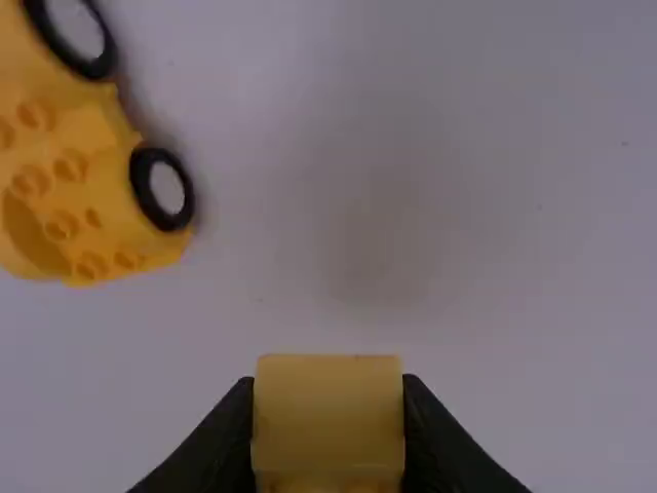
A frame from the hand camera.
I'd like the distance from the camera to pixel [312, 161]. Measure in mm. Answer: 135 millimeters
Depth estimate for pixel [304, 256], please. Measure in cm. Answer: 15.5 centimeters
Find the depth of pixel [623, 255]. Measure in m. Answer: 0.145 meters
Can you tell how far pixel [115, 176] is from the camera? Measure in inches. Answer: 4.7 inches
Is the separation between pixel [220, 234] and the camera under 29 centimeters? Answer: yes
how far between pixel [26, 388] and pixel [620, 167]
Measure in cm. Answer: 28.3 centimeters
